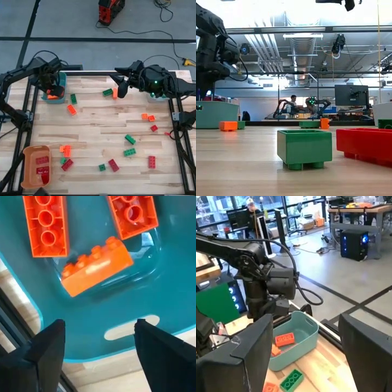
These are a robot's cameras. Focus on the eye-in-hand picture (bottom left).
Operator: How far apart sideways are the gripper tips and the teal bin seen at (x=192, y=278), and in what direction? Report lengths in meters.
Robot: My estimate is 0.073 m right.
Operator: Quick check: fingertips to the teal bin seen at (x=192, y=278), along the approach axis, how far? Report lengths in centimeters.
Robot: The teal bin seen at (x=192, y=278): 3.5 cm.
